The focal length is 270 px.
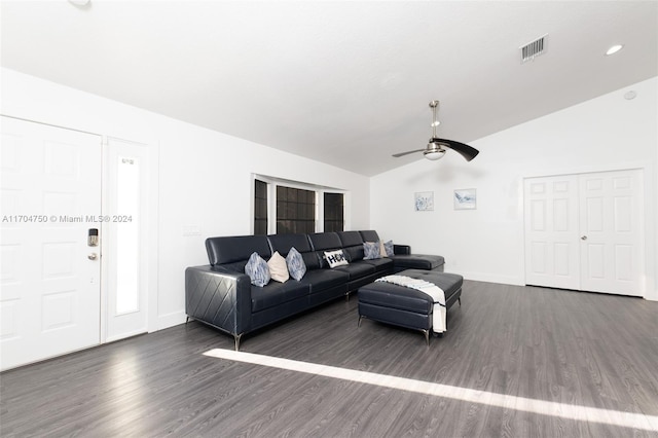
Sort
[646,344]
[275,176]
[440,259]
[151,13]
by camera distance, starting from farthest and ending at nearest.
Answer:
[440,259] → [275,176] → [646,344] → [151,13]

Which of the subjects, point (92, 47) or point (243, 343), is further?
point (243, 343)

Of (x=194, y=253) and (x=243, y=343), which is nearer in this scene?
(x=243, y=343)

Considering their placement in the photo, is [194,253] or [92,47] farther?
[194,253]

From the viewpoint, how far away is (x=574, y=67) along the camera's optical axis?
140 inches

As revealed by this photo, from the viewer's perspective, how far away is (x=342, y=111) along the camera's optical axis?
3.66m

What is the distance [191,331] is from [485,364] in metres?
3.02

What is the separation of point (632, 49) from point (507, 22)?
2349 mm

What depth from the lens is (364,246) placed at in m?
5.64

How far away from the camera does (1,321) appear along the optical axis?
2201mm

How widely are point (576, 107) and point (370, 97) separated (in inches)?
163

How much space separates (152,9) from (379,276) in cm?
469

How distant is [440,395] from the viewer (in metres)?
1.93

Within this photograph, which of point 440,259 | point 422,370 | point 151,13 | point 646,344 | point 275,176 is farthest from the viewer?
point 440,259

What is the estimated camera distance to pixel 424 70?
3.02 meters

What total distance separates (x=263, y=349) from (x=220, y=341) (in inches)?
20.2

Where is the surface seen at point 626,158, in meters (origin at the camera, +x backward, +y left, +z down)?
(-4.43, -4.87, -0.98)

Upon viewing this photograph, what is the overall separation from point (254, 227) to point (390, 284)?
231 centimetres

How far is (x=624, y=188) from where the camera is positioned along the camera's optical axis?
450 centimetres

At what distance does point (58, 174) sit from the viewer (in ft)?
8.16

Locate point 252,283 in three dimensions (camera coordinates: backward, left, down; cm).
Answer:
(-322, 91, 76)

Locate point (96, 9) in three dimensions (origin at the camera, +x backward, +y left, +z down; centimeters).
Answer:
(-181, 155, -139)

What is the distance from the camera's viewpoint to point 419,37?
2518mm
